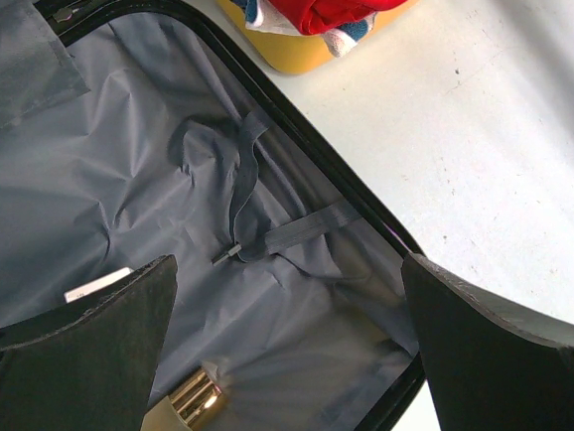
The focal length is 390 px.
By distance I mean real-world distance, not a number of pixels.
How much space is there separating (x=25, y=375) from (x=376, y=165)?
434mm

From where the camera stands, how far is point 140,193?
0.390 meters

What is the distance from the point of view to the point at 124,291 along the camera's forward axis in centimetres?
11.2

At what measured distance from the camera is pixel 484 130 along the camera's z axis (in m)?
0.501

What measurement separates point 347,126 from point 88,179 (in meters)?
0.292

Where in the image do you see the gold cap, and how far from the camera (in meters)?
[191, 405], 0.347 meters

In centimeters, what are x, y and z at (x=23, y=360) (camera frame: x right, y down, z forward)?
(-4.7, 2.6, 7.0)

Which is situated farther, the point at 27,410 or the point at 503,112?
the point at 503,112

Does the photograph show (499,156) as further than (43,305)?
Yes

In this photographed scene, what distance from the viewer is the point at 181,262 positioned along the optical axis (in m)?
0.399

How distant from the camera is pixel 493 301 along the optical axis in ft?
0.310

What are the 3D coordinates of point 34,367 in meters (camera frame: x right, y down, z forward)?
(-0.047, 0.028, 0.072)

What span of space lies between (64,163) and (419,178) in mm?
391

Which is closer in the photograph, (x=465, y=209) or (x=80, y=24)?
(x=80, y=24)

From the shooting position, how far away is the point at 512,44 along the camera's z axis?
0.541 metres

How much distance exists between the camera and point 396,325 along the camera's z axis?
34.2 cm

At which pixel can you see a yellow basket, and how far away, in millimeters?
[294,56], 430 millimeters

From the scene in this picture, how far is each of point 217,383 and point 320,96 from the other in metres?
0.339

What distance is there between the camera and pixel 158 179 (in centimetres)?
39.6
